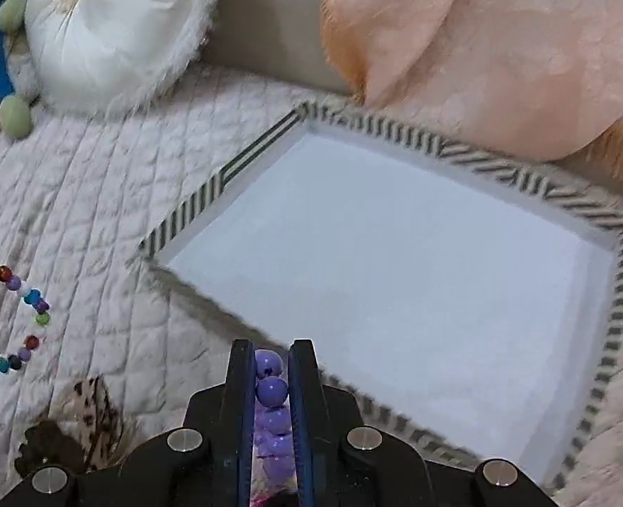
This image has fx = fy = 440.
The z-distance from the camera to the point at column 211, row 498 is 62 millimeters.
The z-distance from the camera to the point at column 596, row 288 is 292 millimeters.
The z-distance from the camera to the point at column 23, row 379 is 281 millimeters.
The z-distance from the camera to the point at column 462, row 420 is 245 millimeters.
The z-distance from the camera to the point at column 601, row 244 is 313 millimeters.
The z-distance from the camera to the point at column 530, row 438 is 230 millimeters.
